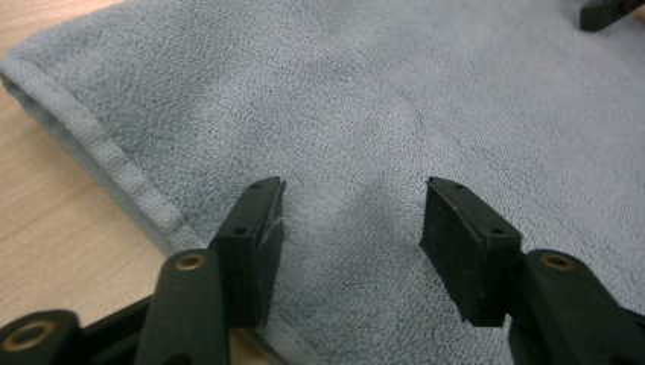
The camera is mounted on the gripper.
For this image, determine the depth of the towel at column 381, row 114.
I'd say 13.8 centimetres.
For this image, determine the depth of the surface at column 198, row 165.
I'd say 9.8 centimetres.
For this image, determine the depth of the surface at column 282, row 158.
I'd say 11.1 centimetres.
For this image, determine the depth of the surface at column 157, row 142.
I'd say 9.8 centimetres.
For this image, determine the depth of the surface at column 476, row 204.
I'd say 8.2 centimetres.
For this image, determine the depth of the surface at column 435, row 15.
I'd say 19.1 centimetres.
